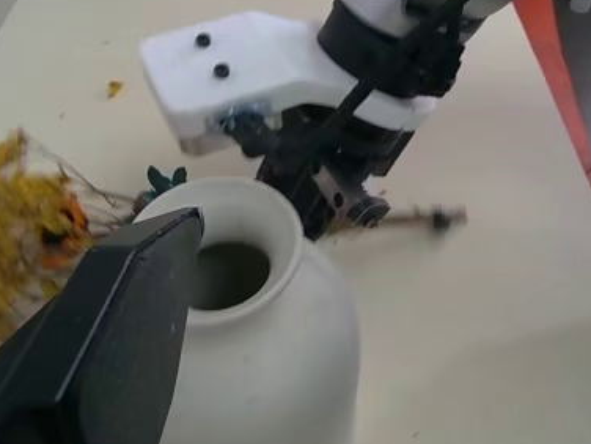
Input: Could you estimate how far the bottle-shaped vase at pixel (x=253, y=351) is from the camera? A rough figure will do.
Output: about 16cm
Input: Depth check: is the spot at pixel (x=79, y=101) in front of the spot at pixel (x=261, y=425) from the camera's point of view?
Output: no
Input: Would you say the spot at pixel (x=286, y=299) lies more than 10cm from where the camera is?
Output: yes
Input: What's the length of the vector from the spot at pixel (x=418, y=427) to the spot at pixel (x=513, y=114)? A rough figure will do.
Output: about 21cm
